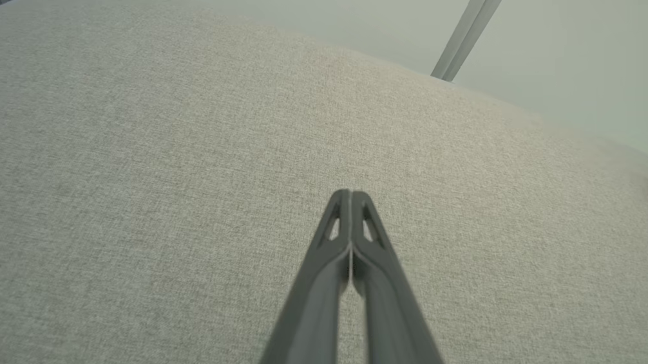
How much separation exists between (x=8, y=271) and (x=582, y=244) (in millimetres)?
383

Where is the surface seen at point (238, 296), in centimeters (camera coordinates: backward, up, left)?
(-16.2, -5.9, 4.4)

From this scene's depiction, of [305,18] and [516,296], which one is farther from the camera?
[305,18]

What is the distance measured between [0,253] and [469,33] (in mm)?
780

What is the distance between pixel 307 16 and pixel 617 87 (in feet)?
2.477

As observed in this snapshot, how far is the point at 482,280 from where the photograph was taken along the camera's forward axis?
0.203 metres

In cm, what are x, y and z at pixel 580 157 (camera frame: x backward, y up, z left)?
(-36.9, 3.0, -31.9)

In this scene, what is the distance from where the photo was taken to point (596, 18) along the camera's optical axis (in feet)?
2.002

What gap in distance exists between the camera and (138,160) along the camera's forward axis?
0.653 ft

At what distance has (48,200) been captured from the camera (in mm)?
170

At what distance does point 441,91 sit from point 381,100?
12.0cm

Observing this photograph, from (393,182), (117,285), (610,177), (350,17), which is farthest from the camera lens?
(350,17)

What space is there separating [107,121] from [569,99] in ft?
3.078

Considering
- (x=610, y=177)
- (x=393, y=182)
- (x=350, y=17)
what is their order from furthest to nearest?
1. (x=350, y=17)
2. (x=610, y=177)
3. (x=393, y=182)

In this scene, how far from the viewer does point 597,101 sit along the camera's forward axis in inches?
28.92

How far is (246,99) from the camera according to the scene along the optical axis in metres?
0.263

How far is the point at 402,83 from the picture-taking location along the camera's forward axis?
370 millimetres

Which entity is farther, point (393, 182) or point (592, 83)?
point (592, 83)

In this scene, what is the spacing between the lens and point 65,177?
18.1cm

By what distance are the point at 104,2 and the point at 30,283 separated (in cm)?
31.4

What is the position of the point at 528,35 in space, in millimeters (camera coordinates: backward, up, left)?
(-653, 320, -445)

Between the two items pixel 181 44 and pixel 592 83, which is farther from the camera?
pixel 592 83

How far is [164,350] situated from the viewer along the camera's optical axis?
0.141 meters
